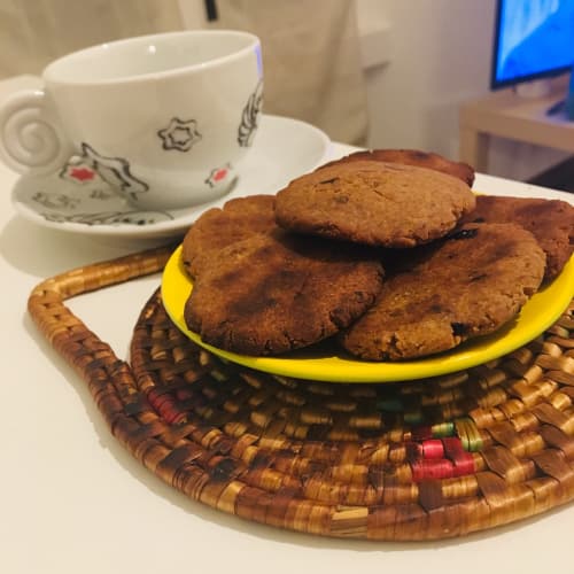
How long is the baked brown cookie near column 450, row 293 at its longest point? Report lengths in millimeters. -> It measures roughly 73 mm.
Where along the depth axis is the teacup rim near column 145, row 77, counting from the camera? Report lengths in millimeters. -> Estimated at 407 mm.
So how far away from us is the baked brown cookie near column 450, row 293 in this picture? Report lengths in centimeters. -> That's 32.8 cm.
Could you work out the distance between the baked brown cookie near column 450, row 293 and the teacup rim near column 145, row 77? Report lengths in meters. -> Approximately 0.166 m.
